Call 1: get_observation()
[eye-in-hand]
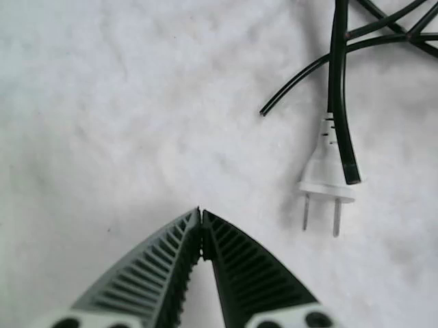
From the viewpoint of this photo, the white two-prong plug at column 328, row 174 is 123 mm away.
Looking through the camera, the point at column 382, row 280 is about 120 mm away.
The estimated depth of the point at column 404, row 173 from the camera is 123 mm.
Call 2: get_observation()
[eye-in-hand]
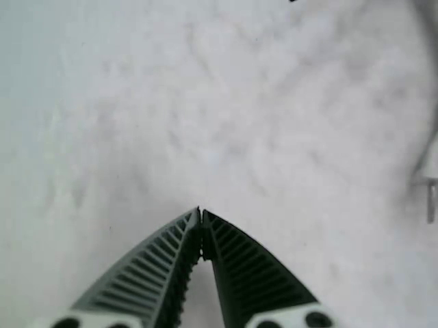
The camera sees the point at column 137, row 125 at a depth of 156 mm.
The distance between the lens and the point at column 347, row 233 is 119 mm.
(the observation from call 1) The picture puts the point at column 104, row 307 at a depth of 82 mm.
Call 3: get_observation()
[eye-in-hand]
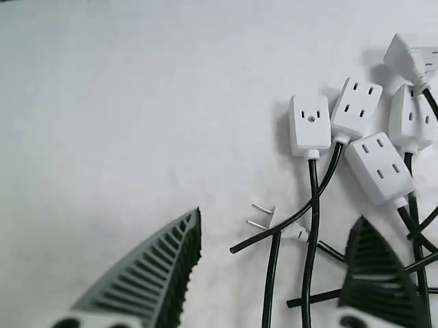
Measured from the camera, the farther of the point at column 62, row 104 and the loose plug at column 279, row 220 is the point at column 62, row 104.
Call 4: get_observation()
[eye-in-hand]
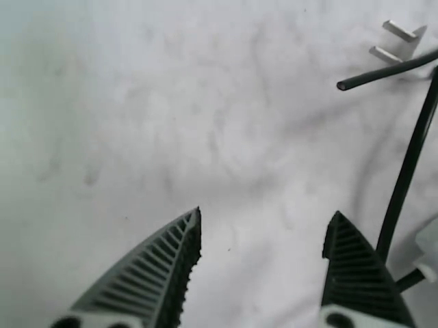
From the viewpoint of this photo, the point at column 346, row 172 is 139 mm away.
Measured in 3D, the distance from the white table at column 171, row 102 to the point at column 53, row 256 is 98 mm.
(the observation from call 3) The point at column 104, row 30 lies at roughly 272 mm from the camera.
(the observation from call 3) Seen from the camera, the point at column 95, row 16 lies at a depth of 277 mm.
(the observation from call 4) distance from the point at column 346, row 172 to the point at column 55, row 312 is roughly 158 mm
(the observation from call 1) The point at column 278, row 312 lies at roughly 80 mm from the camera.
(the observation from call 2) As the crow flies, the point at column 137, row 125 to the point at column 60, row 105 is 54 mm.
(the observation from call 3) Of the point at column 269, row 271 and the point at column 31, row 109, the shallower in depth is the point at column 269, row 271.
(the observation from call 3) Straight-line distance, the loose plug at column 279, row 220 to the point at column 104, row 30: 216 mm.
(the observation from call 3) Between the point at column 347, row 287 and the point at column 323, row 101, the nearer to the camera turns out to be the point at column 347, row 287.
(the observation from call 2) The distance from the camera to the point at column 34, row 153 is 178 mm.
